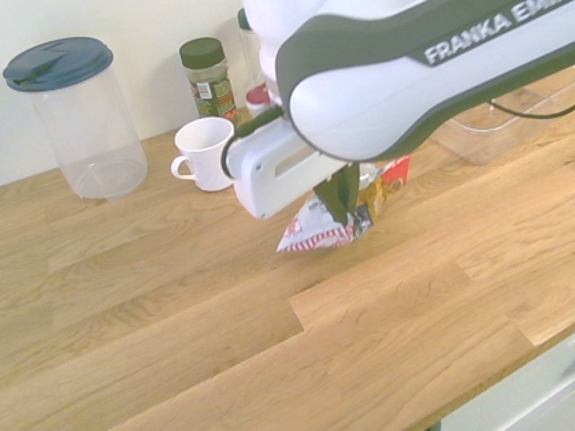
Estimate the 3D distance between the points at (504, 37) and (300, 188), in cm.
29.0
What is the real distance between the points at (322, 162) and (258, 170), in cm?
7.0
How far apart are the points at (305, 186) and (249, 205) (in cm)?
5.6
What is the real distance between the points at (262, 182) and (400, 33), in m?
0.236
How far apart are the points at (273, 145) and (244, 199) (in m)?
0.061
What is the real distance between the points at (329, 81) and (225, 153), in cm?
18.1
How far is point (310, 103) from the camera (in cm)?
30.2
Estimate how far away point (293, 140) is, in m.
0.461
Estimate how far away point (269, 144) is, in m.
0.450
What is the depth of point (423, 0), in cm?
27.2
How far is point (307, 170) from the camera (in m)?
0.492
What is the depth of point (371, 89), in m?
0.285
